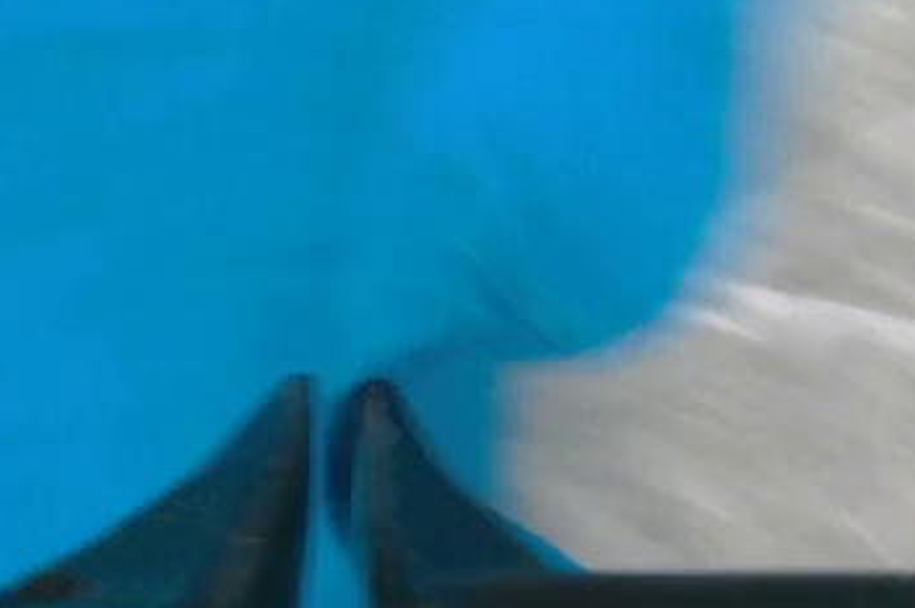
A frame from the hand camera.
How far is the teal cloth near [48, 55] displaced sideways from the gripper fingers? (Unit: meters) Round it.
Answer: 0.08 to the left
